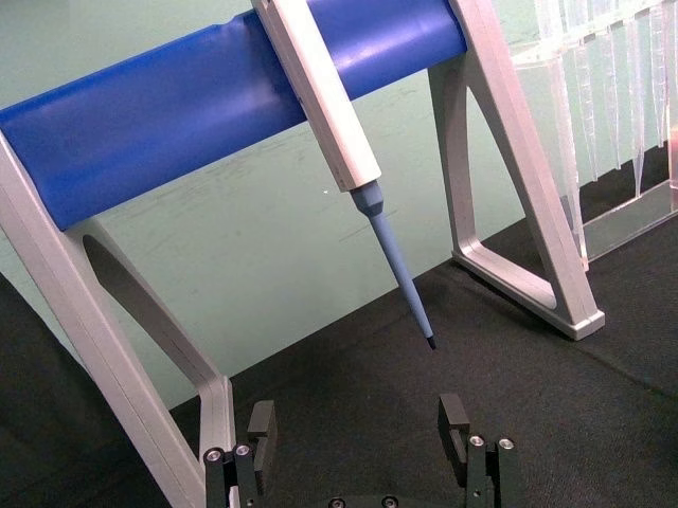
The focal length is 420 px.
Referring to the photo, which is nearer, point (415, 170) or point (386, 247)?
point (386, 247)

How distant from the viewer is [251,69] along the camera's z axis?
0.23 m

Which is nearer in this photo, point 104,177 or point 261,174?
point 104,177

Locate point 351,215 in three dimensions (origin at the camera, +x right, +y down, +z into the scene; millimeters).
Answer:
(18, -57, 733)

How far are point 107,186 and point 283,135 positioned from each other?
17.58 inches

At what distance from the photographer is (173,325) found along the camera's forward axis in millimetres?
338

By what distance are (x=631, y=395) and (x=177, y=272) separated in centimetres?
60.6

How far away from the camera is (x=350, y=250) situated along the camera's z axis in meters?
0.75

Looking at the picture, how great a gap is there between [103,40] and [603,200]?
2.085ft

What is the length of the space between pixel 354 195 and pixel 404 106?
52.4 centimetres

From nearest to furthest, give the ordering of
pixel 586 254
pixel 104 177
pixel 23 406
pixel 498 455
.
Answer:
1. pixel 498 455
2. pixel 104 177
3. pixel 586 254
4. pixel 23 406

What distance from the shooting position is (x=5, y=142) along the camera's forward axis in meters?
0.22

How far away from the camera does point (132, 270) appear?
30.4cm

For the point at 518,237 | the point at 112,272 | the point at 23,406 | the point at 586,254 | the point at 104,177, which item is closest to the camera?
the point at 104,177

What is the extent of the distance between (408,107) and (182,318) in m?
0.52

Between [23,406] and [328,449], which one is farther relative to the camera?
[23,406]

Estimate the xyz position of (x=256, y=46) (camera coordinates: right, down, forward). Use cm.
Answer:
(-4.6, -11.1, 22.9)

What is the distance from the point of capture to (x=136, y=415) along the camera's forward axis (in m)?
0.24

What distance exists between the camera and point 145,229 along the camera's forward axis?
629mm

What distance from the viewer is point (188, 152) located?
0.23 metres

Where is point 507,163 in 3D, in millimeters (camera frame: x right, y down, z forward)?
(109, -55, 272)

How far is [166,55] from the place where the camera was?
0.745ft

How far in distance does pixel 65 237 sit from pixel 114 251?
0.186 ft
